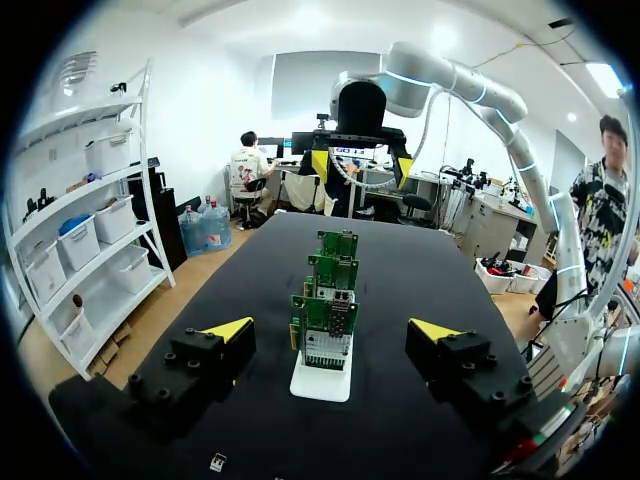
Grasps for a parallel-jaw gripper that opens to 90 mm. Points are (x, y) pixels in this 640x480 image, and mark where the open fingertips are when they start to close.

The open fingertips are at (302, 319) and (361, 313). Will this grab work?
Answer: No

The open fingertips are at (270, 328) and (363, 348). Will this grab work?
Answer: No

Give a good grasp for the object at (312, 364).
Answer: [[282, 309], [367, 319]]

